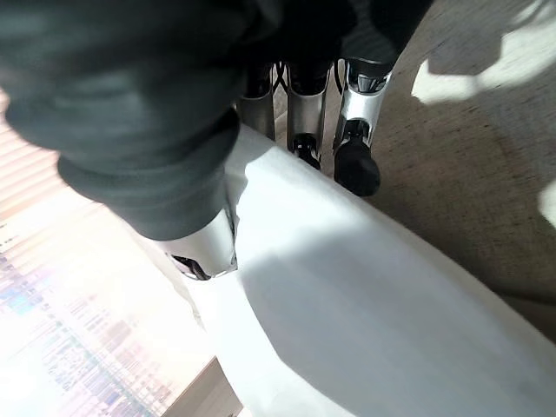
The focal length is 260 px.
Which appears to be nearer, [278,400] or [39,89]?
[39,89]

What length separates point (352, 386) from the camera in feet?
0.394

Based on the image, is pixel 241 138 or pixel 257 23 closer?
pixel 257 23

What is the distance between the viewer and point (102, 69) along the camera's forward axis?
4.5cm

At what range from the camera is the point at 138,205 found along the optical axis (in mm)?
71

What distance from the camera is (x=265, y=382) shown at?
5.67 inches

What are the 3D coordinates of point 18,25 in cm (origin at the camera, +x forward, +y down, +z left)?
(4.0, -3.0, 4.1)

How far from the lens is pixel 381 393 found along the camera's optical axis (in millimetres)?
116

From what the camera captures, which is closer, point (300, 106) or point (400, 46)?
point (400, 46)

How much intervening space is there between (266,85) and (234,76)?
5.5cm

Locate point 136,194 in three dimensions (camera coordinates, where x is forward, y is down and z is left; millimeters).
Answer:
(68, -5, 36)

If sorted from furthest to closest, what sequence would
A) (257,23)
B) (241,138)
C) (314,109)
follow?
(314,109)
(241,138)
(257,23)

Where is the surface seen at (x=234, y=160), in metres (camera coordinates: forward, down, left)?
(0.085, -0.017, 0.014)

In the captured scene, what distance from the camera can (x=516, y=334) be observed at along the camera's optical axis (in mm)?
92

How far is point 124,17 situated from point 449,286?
118 mm

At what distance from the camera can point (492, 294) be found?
10.1cm

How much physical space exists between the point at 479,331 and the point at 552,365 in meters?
0.023

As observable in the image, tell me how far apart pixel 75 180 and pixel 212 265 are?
1.74 inches

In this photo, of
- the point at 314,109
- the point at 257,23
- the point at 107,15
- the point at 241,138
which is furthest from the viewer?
the point at 314,109

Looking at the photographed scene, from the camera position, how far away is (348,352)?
0.113m

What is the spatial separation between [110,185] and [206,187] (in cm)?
2.4

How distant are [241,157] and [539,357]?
12.1 cm

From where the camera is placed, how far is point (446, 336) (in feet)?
0.320
